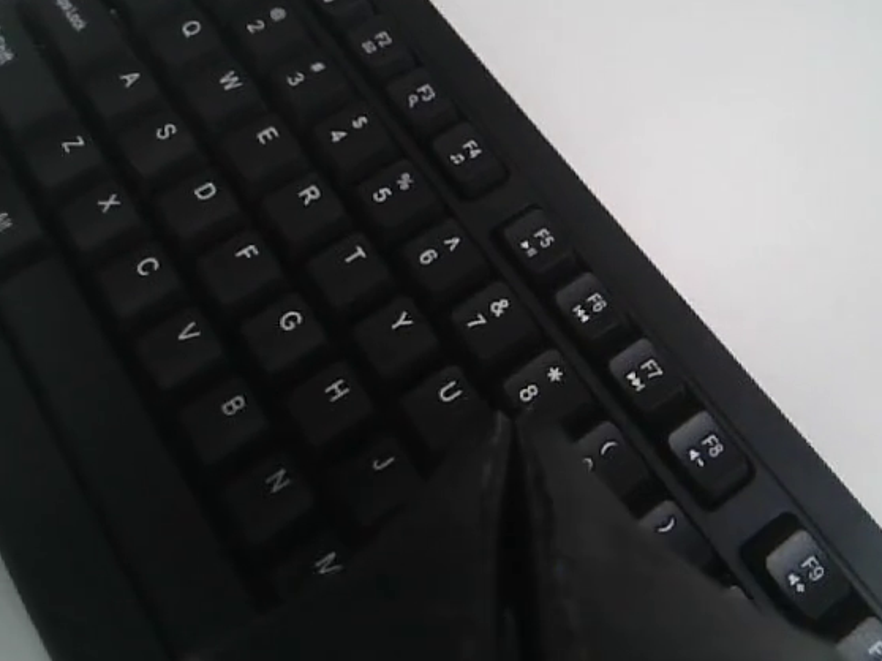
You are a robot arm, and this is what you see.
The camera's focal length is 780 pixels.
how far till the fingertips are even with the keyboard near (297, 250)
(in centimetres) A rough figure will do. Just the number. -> 7
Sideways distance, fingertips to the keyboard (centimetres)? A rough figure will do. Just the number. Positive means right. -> -5
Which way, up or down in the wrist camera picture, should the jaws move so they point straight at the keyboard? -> up
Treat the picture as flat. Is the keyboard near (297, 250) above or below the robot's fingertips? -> above
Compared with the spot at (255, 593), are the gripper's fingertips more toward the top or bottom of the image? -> top
